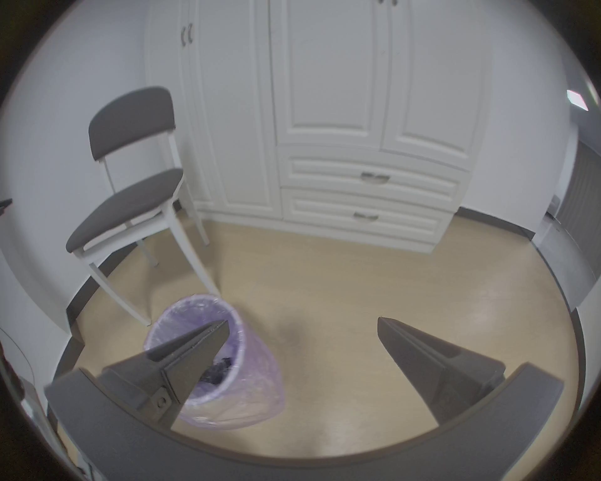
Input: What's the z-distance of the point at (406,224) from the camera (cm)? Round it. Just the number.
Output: 65
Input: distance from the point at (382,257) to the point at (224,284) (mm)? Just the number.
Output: 725
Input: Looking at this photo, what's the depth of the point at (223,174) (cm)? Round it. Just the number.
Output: 75
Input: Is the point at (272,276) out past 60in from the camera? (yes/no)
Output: No
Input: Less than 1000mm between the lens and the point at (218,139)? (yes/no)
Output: Yes
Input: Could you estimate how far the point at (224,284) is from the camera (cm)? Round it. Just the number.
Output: 64
